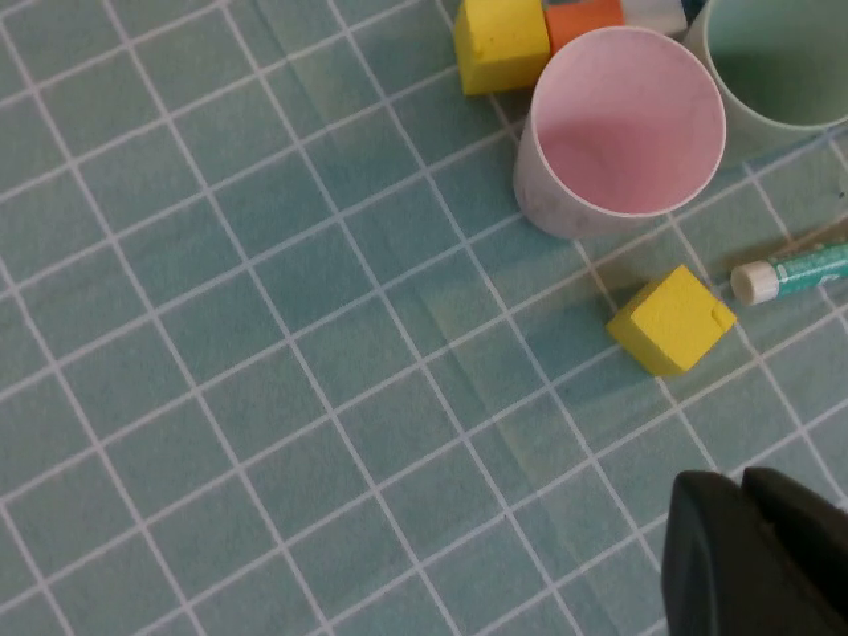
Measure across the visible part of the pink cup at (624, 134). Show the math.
Actual span: about 8.2 cm
Edges: (597, 234), (653, 32)
Span in pixels = sqrt((653 - 597)^2 + (234 - 32)^2) = 210 px
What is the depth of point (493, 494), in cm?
37.6
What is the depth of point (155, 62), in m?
0.392
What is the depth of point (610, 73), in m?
0.344
